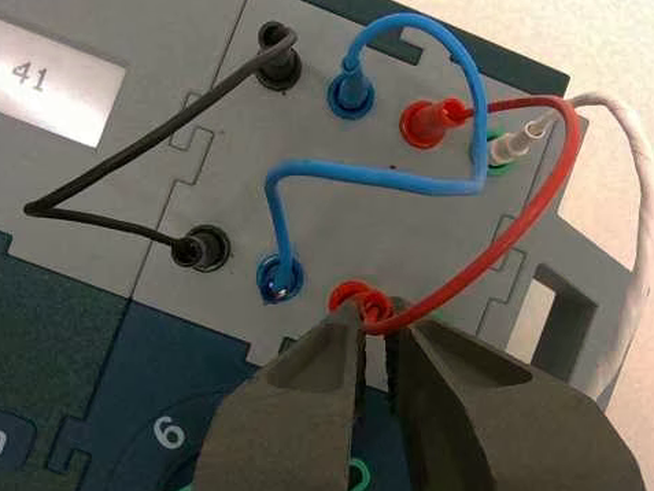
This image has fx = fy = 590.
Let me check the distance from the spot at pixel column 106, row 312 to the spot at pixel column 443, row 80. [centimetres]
12.3
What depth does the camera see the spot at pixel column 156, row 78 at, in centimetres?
17.2
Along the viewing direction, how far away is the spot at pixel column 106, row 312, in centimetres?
17.5
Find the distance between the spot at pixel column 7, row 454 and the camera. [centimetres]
17.5
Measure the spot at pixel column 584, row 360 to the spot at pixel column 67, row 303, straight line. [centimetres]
16.0
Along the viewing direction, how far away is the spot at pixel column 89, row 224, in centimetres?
17.3
